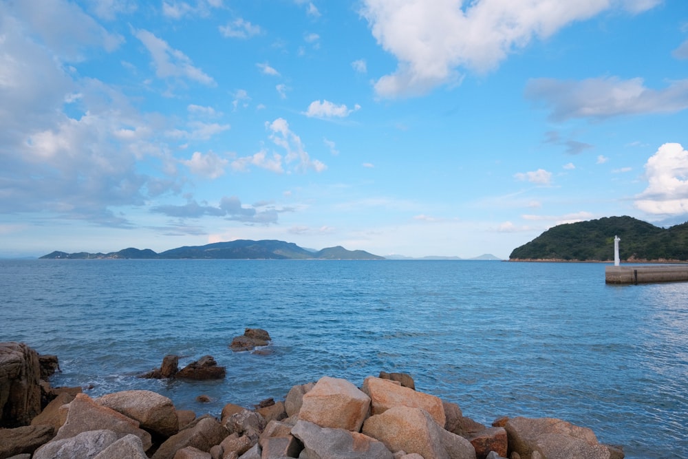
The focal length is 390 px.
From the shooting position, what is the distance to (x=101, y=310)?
41.8 m

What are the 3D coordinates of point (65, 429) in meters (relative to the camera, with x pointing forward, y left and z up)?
(8.62, 6.16, -4.43)

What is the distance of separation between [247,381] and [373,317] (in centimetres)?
2240

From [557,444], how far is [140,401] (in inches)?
411

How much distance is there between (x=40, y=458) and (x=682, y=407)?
2090 cm

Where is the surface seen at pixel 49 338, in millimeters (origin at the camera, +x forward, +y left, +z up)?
(28484, 21492, -7994)

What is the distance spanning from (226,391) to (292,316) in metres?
23.0

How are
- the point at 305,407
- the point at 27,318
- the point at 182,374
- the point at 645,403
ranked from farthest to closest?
1. the point at 27,318
2. the point at 182,374
3. the point at 645,403
4. the point at 305,407

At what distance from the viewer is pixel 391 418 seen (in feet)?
26.2

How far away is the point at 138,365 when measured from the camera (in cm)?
2206

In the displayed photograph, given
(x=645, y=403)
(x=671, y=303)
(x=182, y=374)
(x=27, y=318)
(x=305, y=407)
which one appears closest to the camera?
(x=305, y=407)

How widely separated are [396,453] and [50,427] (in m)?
8.62

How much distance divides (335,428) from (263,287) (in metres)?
71.3

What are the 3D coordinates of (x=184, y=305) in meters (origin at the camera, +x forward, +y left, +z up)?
(48.38, 19.77, -9.39)

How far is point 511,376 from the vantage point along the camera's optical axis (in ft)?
63.4

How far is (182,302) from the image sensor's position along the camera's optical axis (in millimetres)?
51125

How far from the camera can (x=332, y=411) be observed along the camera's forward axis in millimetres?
8250

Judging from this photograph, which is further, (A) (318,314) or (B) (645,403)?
(A) (318,314)

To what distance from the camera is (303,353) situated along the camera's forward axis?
24.7m

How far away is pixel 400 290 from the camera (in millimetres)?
72688

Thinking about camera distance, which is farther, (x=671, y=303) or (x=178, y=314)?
(x=671, y=303)

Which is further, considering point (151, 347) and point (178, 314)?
point (178, 314)

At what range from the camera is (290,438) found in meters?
7.89
